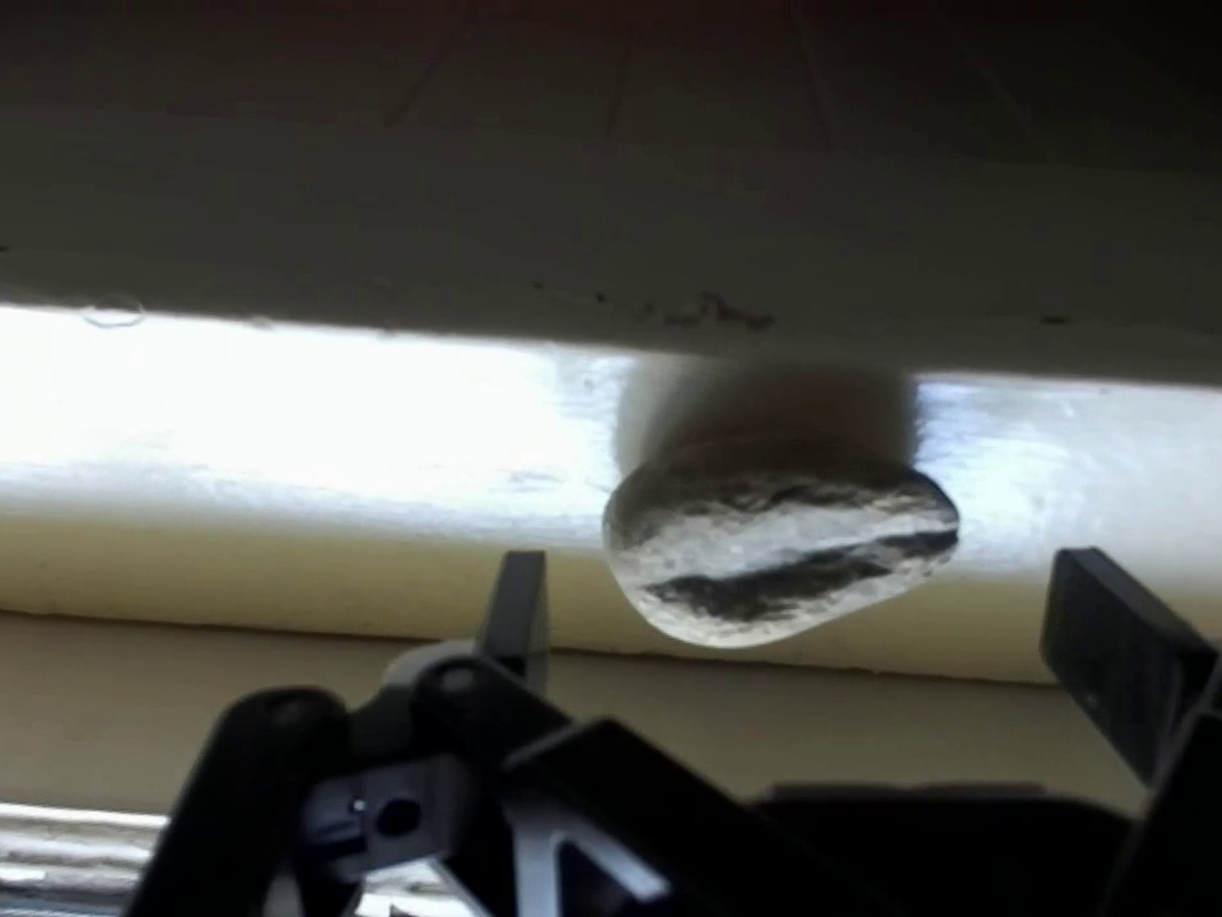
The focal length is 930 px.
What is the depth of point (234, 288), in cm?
16.5
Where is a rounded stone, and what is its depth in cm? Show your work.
Position in the image: (772, 533)
Edge pixels: (607, 558), (958, 519)
Apparent size = √((958 - 607)² + (558 - 519)²) = 353 px
Real size ≈ 5.9 cm
Depth = focal length × real size / apparent size = 930 × 5.9 / 353 = 15.5 cm
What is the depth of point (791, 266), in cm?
18.7
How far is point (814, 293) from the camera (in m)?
0.18
